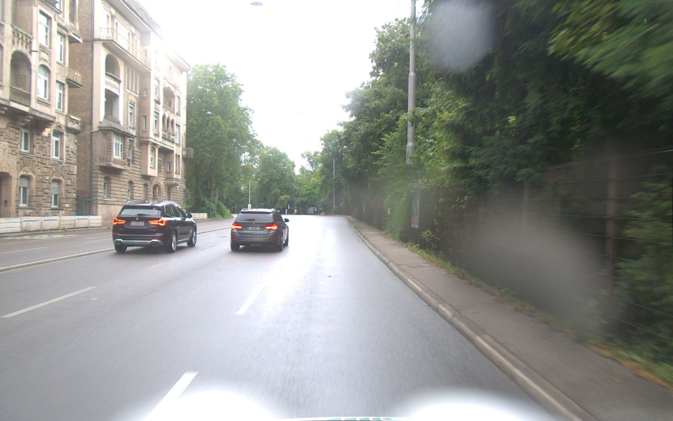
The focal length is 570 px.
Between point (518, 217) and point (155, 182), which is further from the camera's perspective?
point (155, 182)

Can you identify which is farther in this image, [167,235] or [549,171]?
[167,235]

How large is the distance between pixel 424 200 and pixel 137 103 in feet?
148

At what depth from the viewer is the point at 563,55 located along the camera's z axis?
6.80 m

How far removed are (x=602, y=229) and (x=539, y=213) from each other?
2.94 ft

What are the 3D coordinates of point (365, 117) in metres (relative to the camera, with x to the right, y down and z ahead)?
(1.64, -6.06, 40.32)

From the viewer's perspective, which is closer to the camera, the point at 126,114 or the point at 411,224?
the point at 411,224

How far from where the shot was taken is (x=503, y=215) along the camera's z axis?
9.89m

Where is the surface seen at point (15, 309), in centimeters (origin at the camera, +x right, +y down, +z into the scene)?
(-479, 144, 831)

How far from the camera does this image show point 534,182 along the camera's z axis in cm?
835

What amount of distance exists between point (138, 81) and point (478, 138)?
5213 cm

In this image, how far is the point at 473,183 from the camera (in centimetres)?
1102

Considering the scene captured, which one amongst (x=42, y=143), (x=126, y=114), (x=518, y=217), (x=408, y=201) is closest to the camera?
(x=518, y=217)

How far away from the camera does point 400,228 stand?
21.4m

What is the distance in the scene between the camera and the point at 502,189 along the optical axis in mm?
9363

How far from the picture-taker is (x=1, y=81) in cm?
3215

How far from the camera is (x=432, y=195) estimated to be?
17.1 m

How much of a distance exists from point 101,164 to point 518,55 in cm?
4522

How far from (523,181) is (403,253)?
28.6ft

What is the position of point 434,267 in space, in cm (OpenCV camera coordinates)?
(215, 133, 1317)

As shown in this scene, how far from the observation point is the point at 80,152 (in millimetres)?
47342

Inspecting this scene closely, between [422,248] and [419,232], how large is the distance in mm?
783

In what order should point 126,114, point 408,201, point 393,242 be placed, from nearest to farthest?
1. point 408,201
2. point 393,242
3. point 126,114
